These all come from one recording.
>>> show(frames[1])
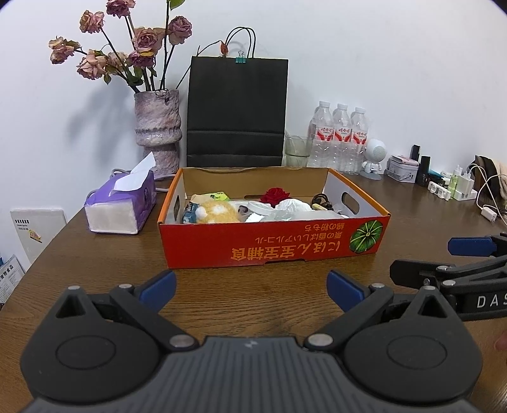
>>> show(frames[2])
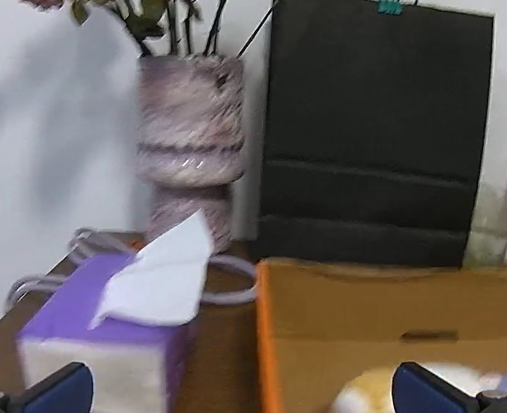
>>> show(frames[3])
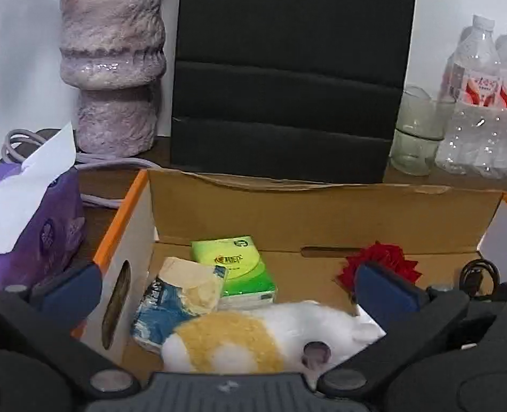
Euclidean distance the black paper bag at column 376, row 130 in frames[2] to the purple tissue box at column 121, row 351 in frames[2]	37 cm
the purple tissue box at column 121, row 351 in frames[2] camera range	26 cm
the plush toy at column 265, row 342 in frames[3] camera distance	19 cm
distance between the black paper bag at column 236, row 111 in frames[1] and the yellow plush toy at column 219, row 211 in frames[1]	34 cm
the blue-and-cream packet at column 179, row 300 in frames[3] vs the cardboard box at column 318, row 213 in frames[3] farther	the cardboard box
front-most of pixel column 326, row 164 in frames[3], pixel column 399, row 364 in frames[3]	pixel column 399, row 364 in frames[3]
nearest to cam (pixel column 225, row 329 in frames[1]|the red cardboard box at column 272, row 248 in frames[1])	pixel column 225, row 329 in frames[1]
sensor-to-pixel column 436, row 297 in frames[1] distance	7 cm
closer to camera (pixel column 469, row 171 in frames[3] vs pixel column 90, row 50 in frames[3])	pixel column 90, row 50 in frames[3]
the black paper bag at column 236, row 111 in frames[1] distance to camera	56 cm
